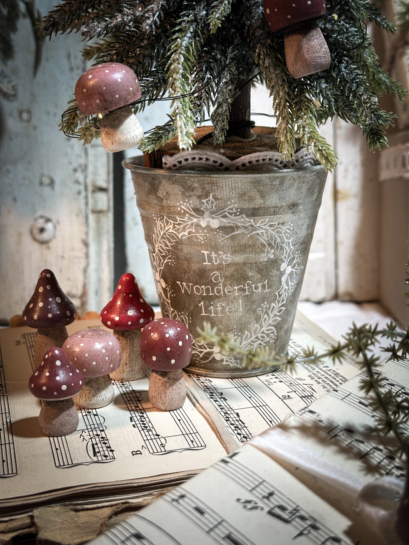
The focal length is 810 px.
Longest side of the metal pot rim at pixel 140,168 — how long? Answer in a sentence.
Physically, the metal pot rim at pixel 140,168 is about 12.3 cm in length.

Longest side of the dark red mushroom ornament at pixel 128,326 — how long? Answer in a sentence.
Physically, the dark red mushroom ornament at pixel 128,326 is about 6.8 cm in length.

Can I get the width of the dark red mushroom ornament at pixel 128,326? Answer in a sentence.
Side to side, the width of the dark red mushroom ornament at pixel 128,326 is about 2.9 cm.

what is distance of the metal pot rim at pixel 140,168 to the camera
Answer in a sentence.
The camera sees the metal pot rim at pixel 140,168 at a depth of 50.4 cm.

Does the galvanized metal bucket at pixel 229,252 stretch wider than 18 cm?
No.

Estimate, in the real 3D scene, the distance from the galvanized metal bucket at pixel 229,252 to the metal pot rim at pixel 140,168. Answer in a sentence.
Taking depth into account, the galvanized metal bucket at pixel 229,252 and the metal pot rim at pixel 140,168 are 7.6 cm apart.

